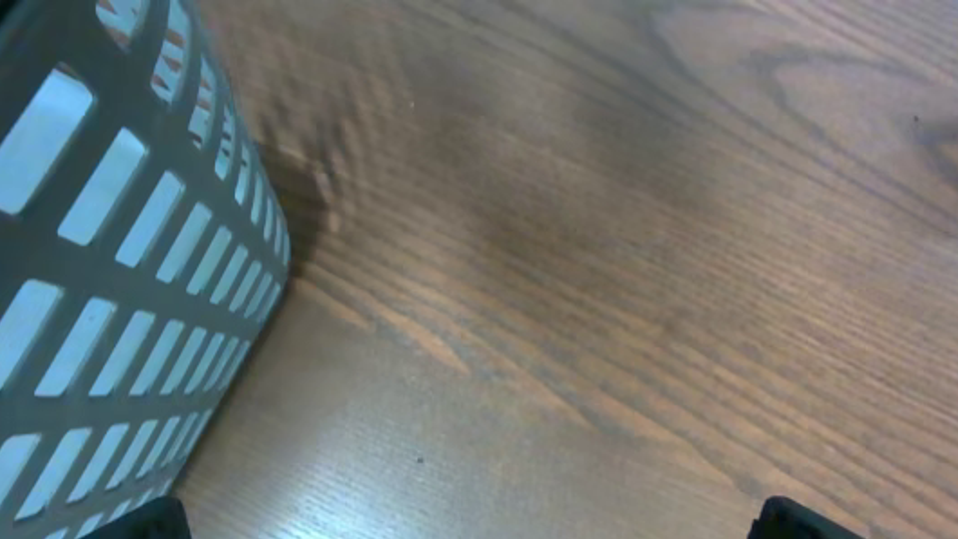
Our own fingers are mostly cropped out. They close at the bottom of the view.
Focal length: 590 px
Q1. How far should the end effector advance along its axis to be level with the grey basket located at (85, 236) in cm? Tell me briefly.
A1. 4.9 centimetres from the fingertips.

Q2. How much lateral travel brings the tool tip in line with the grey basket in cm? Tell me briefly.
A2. About 8.0 centimetres to the left.

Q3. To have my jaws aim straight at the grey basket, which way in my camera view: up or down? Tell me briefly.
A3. The gripper should go up.

